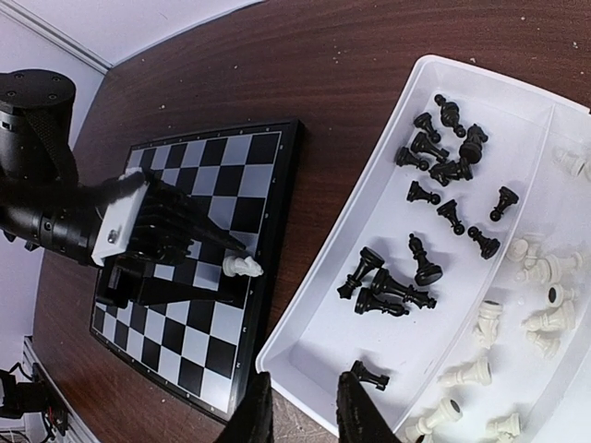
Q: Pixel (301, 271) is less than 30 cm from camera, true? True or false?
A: True
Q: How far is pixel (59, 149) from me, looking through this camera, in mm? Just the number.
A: 146
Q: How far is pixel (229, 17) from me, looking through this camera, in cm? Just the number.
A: 41.9
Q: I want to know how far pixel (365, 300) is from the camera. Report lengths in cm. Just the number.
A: 20.4
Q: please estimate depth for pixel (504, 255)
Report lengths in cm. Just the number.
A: 18.1
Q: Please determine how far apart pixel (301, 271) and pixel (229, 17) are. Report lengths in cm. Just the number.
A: 41.6
